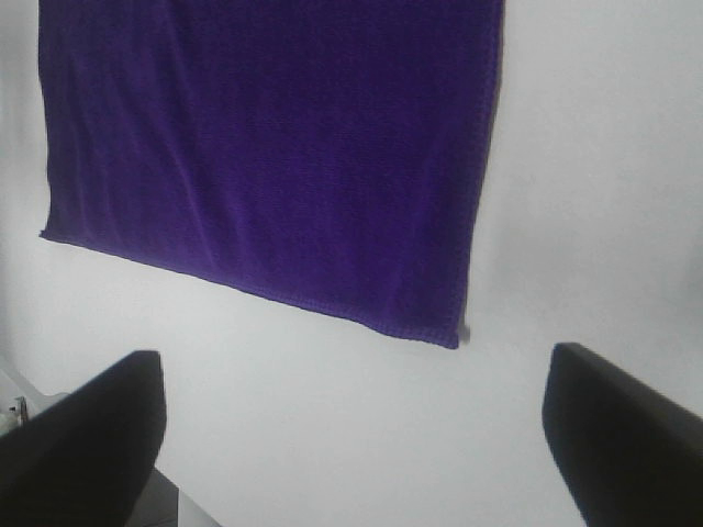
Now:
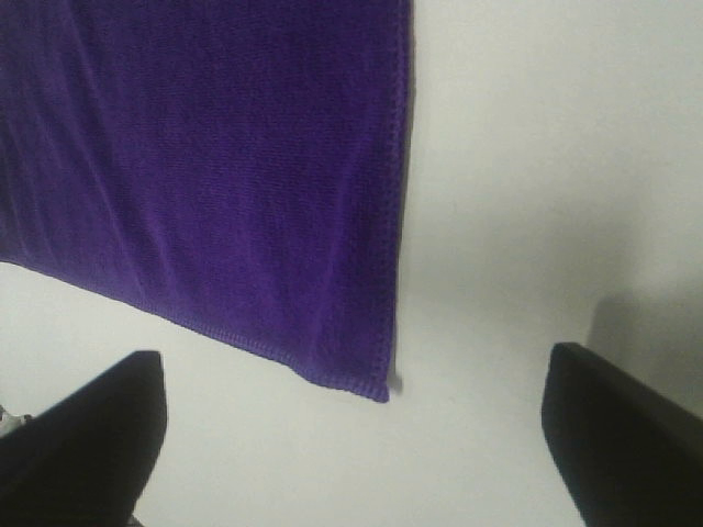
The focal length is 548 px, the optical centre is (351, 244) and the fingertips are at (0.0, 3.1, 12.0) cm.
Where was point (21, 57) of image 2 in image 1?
[107, 53]
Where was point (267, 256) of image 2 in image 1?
[347, 226]
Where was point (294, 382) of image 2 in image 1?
[365, 337]
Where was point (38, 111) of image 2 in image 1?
[121, 102]
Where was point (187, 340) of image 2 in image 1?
[254, 307]
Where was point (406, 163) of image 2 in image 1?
[489, 141]
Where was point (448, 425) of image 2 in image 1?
[512, 367]
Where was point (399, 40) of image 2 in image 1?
[491, 39]
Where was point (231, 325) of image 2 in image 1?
[303, 290]
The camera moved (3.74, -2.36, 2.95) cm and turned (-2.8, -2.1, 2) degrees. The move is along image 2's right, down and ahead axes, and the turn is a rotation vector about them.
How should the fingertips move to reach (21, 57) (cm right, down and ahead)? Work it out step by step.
Match in image 1: (107, 53)
Lens distortion: small
Corrected for the turn = (107, 53) rotated by (2.8, 2.1, -2) degrees = (120, 34)
Disparity in x = 120 - 21 = 99 px
Pixels from centre = 120 - 351 = -231 px
Depth = (focal length * move right - pixels from centre * move ahead) / disparity = (548 * 3.74 - (-231) * 2.95) / 99 = (2049.52 - (-681.45)) / 99 = 2730.97 / 99 = 27.6 cm
Right of the camera ~ -16.4 cm
Down from the camera ~ -9.3 cm
Offset = (right, down, depth) - fingertips = (-16.4, -9.3, 27.6) - (0.0, 3.1, 12.0) = (-16.4, -12.4, 15.6) cm
Is that point where the fingertips would close? no
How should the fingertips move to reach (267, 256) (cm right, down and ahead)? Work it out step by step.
Match in image 1: (347, 226)
Lens distortion: small
Corrected for the turn = (347, 226) rotated by (2.8, 2.1, -2) degrees = (366, 199)
Disparity in x = 366 - 267 = 99 px
Pixels from centre = 366 - 351 = 15 px
Depth = (focal length * move right - pixels from centre * move ahead) / disparity = (548 * 3.74 - 15 * 2.95) / 99 = (2049.52 - 44.25) / 99 = 2005.27 / 99 = 20.3 cm
Right of the camera = (x - centre x) * depth / focal length = (267 - 351) * 20.3 / 548 = -3.1 cm
Down from the camera = (y - centre y) * depth / focal length = (256 - 244) * 20.3 / 548 = 0.4 cm
Offset = (right, down, depth) - fingertips = (-3.1, 0.4, 20.3) - (0.0, 3.1, 12.0) = (-3.1, -2.7, 8.3) cm
Is that point where the fingertips would close? no
